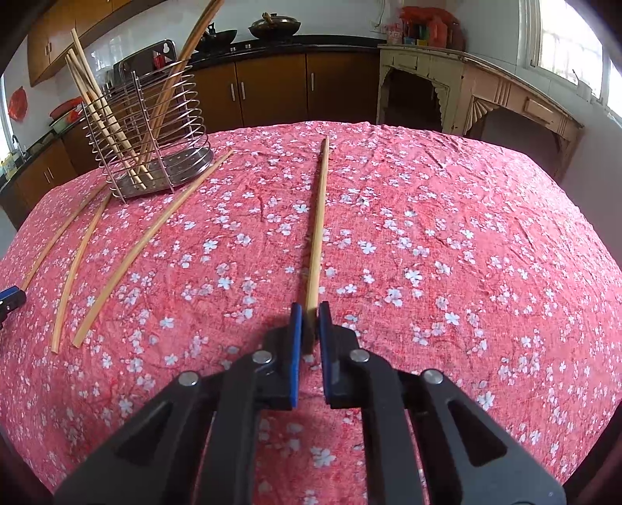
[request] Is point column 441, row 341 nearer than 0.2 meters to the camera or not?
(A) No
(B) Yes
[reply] B
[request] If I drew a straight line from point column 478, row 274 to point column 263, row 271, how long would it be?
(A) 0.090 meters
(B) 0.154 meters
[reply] B
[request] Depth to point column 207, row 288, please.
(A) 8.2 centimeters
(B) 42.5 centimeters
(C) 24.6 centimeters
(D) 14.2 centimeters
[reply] D
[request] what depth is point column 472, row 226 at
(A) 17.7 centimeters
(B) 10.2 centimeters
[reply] A
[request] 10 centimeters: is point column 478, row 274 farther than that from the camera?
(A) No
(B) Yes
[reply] B
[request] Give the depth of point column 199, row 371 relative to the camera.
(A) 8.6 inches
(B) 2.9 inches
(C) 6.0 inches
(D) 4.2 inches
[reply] D
